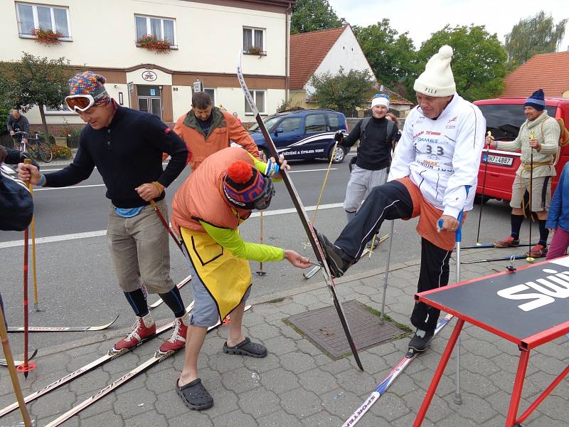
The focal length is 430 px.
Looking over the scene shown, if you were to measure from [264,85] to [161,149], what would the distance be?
20974 mm

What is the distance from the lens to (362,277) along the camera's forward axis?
15.5 feet

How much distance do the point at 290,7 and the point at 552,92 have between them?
15.8 m

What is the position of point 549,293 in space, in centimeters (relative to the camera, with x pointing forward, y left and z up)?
(219, -133, -40)

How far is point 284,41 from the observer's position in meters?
23.3

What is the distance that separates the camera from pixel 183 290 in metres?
4.50

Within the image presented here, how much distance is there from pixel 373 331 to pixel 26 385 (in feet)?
8.31

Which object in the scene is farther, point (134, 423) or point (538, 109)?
point (538, 109)

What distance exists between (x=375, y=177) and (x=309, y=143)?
9.20 metres

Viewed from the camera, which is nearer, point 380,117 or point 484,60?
point 380,117

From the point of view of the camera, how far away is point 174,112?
20906 mm

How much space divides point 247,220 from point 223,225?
4672 mm

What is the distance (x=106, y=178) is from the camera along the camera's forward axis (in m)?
3.04

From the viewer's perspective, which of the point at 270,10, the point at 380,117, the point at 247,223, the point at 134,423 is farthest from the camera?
the point at 270,10

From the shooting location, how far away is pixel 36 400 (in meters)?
2.68

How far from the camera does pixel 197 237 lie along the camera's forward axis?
264cm

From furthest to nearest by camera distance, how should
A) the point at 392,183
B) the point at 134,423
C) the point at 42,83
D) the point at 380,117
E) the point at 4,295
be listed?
the point at 42,83 > the point at 380,117 > the point at 4,295 > the point at 392,183 > the point at 134,423

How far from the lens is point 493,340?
135 inches

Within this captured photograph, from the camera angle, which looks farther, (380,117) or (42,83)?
(42,83)

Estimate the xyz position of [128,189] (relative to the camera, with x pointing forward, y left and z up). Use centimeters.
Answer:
(299, 108, 16)

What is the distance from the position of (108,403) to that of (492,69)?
1683 inches

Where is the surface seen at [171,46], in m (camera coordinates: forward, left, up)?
(20.38, 5.28, 7.82)

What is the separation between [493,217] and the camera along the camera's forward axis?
7871 millimetres
